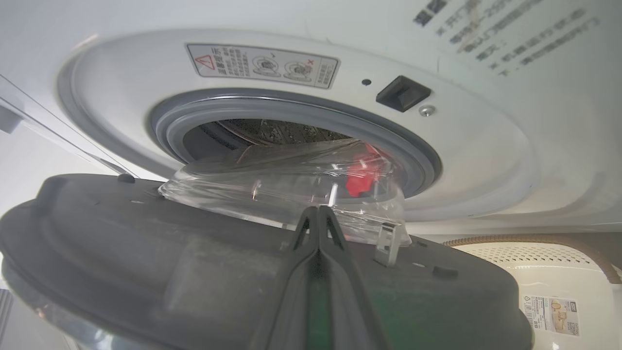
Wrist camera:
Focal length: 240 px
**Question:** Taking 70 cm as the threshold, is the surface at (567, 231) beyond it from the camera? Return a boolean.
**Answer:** False

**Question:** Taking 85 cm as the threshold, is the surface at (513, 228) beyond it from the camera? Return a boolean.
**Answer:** False

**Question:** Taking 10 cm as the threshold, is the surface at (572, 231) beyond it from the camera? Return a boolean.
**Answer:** True

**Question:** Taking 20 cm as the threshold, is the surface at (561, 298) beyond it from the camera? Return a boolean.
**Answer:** True

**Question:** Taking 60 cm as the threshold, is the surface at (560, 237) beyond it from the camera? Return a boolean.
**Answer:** False

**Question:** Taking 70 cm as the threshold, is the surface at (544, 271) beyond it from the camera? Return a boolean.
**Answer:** False

